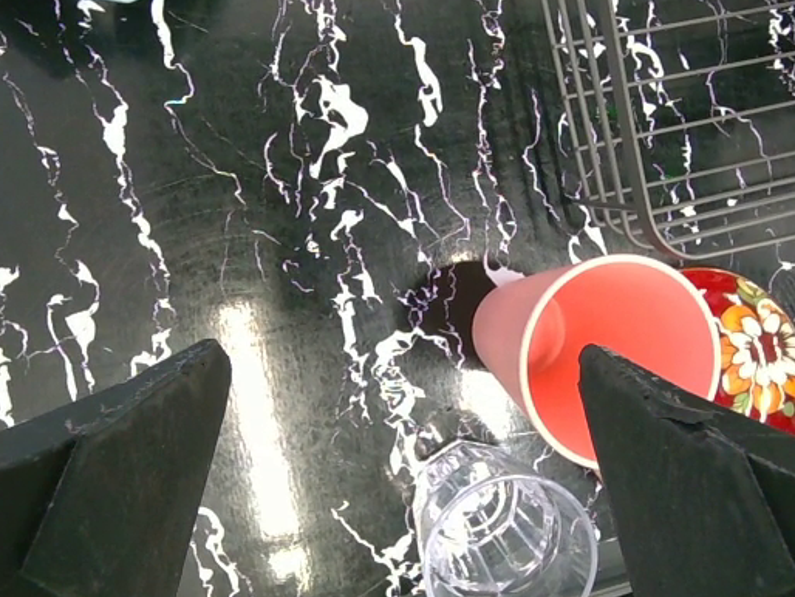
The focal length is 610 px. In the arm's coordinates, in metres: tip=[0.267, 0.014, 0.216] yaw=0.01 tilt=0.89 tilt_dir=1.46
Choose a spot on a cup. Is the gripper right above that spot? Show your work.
Cup: pixel (630, 305)
Where the gripper would land: (356, 313)
Error right in the image ≈ 0.124 m
Error up in the image ≈ 0.008 m
Image right, in the arm's axes = (cos(yaw), sin(yaw)) = (cos(0.01), sin(0.01)) = (1.000, 0.010)
Image up, in the arm's axes = (-sin(yaw), cos(yaw)) = (-0.010, 1.000)
Move = error right · image right + error up · image up = 0.124 · (1.000, 0.010) + 0.008 · (-0.010, 1.000) = (0.124, 0.009) m
New position = tip + move = (0.267, 0.014) + (0.124, 0.009) = (0.391, 0.023) m
Length of the move = √(0.124² + 0.009²) = 0.124 m
Lined up (within 0.02 m)? 0.124 ≥ 0.02, so no
